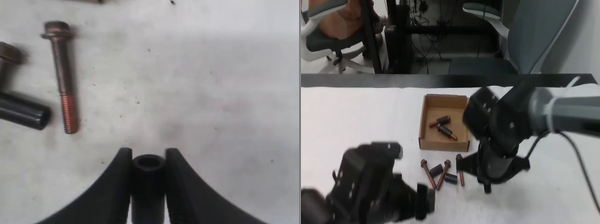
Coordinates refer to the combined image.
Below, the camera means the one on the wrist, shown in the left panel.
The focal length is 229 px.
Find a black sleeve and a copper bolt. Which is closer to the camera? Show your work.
Black sleeve: pixel (148, 187), depth ≈ 10.1 cm
Copper bolt: pixel (63, 75), depth ≈ 15.3 cm
Depths: 10.1 < 15.3
Closer to the camera: black sleeve
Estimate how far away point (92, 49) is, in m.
0.16
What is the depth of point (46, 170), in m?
0.17
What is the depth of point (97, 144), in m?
0.17
